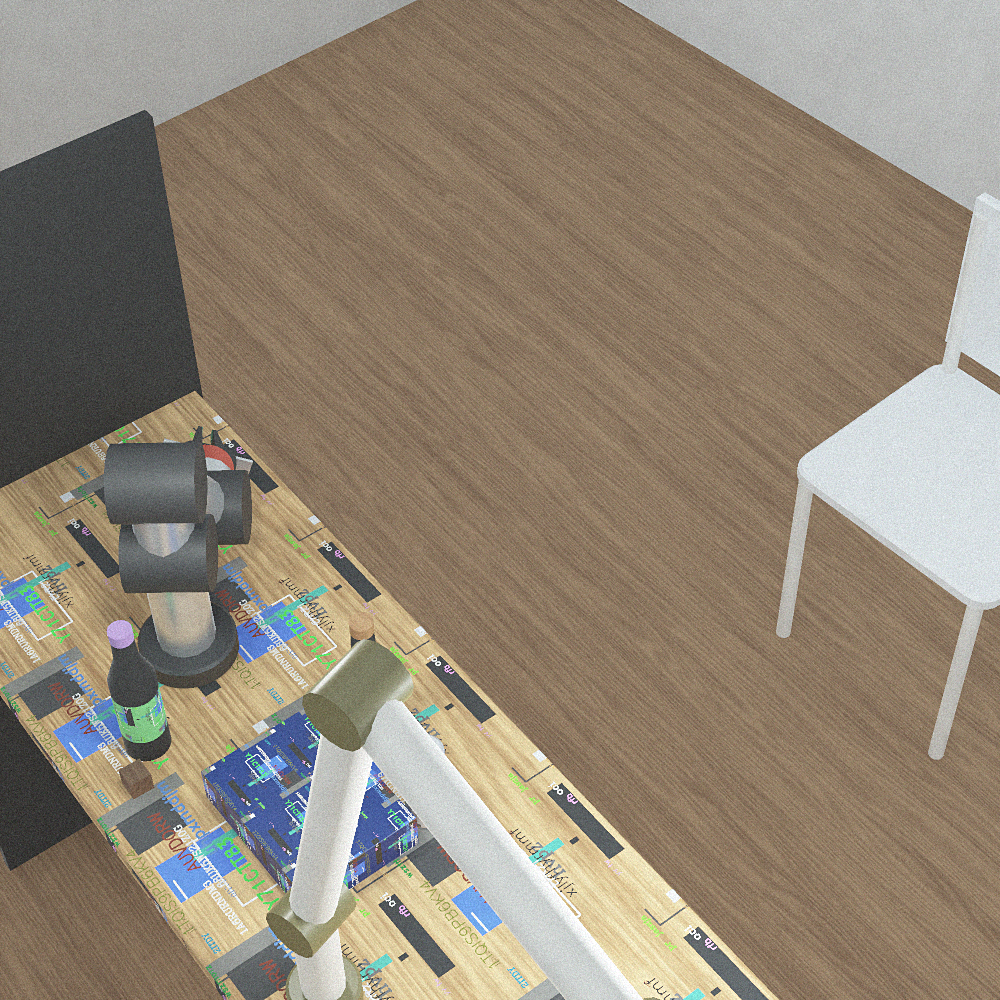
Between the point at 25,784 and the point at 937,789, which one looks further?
the point at 937,789

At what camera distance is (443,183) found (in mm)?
4606

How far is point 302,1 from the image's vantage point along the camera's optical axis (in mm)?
4880

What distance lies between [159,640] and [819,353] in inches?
83.28

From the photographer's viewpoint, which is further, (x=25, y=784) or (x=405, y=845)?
(x=25, y=784)

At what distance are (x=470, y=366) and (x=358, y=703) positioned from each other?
2601mm

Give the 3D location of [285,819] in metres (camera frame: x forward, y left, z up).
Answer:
(2.280, 0.260, -0.387)

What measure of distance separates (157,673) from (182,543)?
0.757 ft

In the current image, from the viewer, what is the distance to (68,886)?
327.8 centimetres

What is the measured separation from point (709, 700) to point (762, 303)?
3.739 ft

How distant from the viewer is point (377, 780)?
2.316m

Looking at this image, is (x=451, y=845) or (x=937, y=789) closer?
(x=451, y=845)

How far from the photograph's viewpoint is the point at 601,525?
3.836 m

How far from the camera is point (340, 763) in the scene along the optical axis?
1.695m

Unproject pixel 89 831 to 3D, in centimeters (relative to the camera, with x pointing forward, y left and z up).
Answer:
(335.4, 73.2, -59.1)

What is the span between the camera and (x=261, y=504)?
2.711 meters

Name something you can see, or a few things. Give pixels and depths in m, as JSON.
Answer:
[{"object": "cube", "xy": [136, 778], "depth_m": 2.356}]

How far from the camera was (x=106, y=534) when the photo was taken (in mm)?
2675
